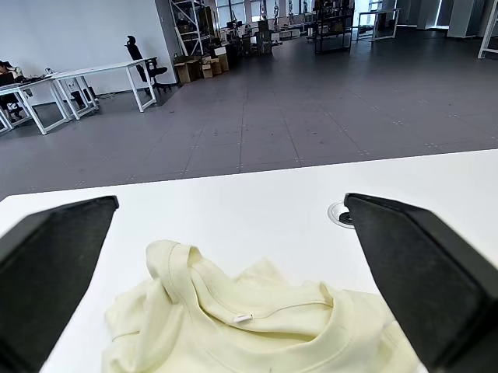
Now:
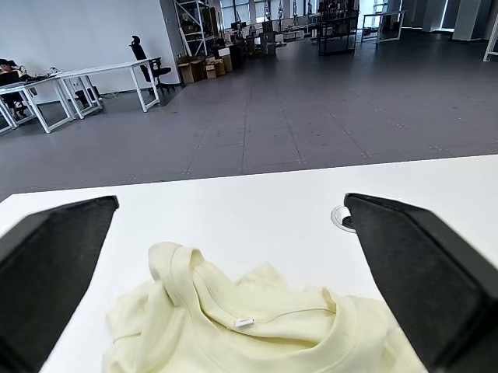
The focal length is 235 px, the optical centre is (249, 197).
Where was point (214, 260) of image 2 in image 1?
[212, 258]
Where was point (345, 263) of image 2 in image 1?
[342, 258]
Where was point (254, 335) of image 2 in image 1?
[252, 330]
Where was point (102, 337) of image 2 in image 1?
[101, 335]
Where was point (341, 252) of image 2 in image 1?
[338, 248]
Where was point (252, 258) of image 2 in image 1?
[250, 255]
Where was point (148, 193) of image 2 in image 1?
[145, 193]
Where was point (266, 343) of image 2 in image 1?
[264, 337]
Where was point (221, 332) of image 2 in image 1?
[219, 327]
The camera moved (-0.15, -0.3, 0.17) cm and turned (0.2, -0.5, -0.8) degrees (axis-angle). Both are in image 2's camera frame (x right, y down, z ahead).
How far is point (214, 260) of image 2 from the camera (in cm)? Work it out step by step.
Match in image 1: (212, 258)
Lens distortion: small
Corrected for the turn = (212, 258) rotated by (-0.2, 0.5, 0.8) degrees = (213, 258)
Parallax in y = 258 - 260 = -2 px, too small to triangulate
Depth ≈ 33.7 cm
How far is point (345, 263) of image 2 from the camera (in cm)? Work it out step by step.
Match in image 1: (342, 258)
Lens distortion: small
Corrected for the turn = (342, 258) rotated by (-0.2, 0.5, 0.8) degrees = (344, 260)
Parallax in y = 260 - 263 = -3 px, too small to triangulate
Depth ≈ 30.9 cm
